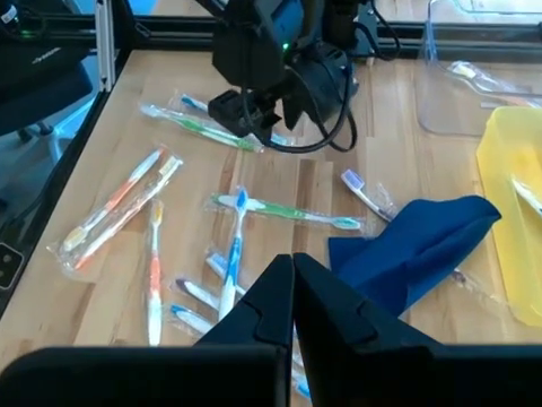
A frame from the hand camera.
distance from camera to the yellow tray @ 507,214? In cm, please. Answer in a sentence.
Its depth is about 40 centimetres.
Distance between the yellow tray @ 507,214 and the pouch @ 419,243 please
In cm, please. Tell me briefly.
11 centimetres or so.
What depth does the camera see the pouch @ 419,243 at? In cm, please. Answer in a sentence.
Its depth is about 39 centimetres.
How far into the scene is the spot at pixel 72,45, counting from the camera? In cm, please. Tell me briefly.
Somewhere near 66 centimetres.
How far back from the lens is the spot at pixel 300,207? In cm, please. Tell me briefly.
Depth: 46 centimetres.
